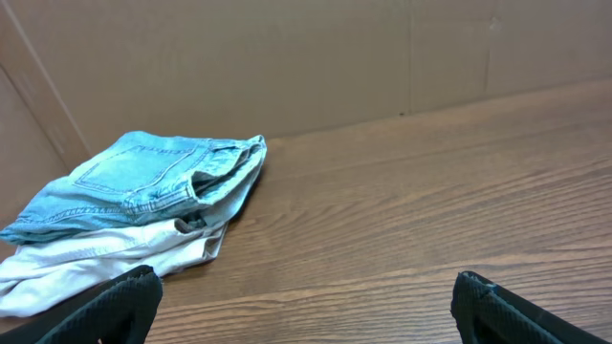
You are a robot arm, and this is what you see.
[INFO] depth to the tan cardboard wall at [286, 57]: 56 cm
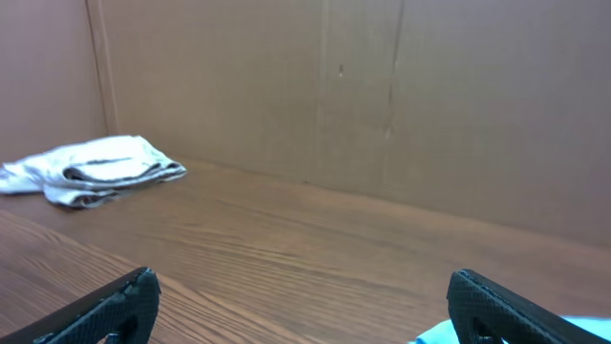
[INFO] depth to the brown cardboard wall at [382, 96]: 59 cm
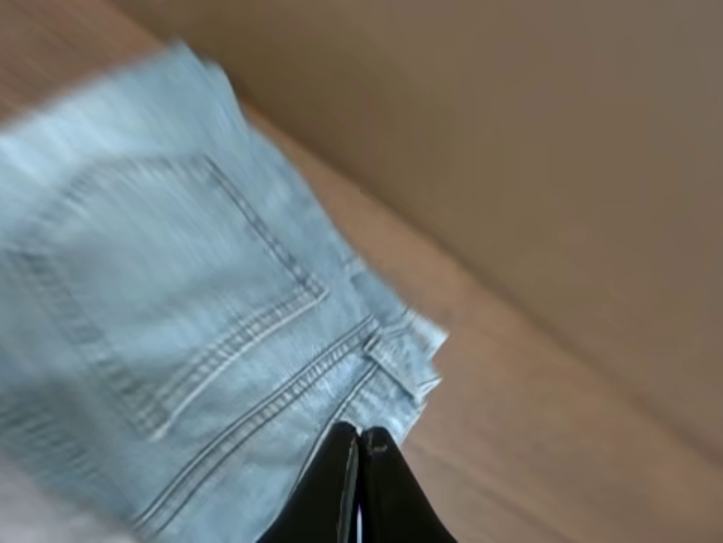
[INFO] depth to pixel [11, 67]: 33 cm
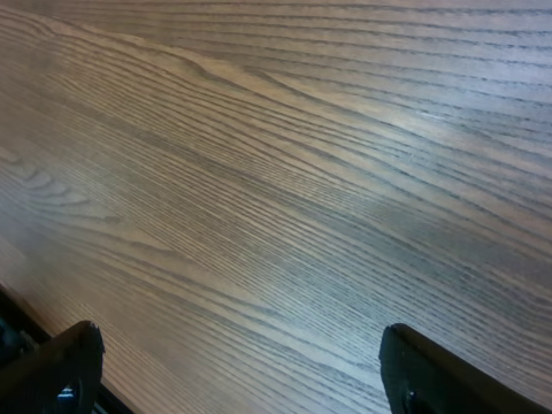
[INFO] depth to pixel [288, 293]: 28 cm
